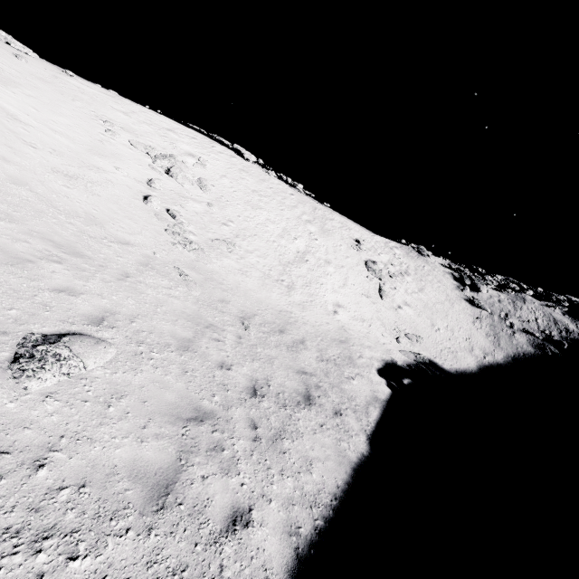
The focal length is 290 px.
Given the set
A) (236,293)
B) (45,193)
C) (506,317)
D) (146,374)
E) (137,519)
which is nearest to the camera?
(137,519)

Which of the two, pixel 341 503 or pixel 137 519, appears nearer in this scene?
pixel 137 519

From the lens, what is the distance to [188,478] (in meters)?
4.32

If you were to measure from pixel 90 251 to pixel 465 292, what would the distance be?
34.6 meters

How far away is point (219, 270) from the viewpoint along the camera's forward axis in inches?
557

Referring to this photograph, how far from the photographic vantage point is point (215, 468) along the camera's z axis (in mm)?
4781

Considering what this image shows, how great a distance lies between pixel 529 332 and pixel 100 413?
35436mm

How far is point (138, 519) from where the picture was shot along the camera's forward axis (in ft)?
11.2

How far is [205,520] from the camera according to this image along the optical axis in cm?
387

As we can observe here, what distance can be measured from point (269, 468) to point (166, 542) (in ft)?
7.98

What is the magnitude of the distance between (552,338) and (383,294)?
1775cm

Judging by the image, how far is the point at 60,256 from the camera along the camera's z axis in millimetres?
7668

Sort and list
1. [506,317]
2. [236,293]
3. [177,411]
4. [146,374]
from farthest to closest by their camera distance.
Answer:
1. [506,317]
2. [236,293]
3. [146,374]
4. [177,411]

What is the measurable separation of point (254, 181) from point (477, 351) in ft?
81.6

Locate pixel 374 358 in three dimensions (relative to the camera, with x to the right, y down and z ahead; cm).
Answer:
(476, 389, 1628)

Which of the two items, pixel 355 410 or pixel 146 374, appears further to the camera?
pixel 355 410

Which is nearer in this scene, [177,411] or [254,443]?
[177,411]

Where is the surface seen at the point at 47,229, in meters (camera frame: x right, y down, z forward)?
(-6.92, -1.72, 8.28)

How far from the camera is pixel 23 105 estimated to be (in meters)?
13.0

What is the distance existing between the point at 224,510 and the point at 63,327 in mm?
4482

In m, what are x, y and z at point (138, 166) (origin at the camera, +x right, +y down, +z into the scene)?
(-8.73, -7.16, 16.78)

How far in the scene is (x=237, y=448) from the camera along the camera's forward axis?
552cm

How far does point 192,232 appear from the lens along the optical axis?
51.2 feet
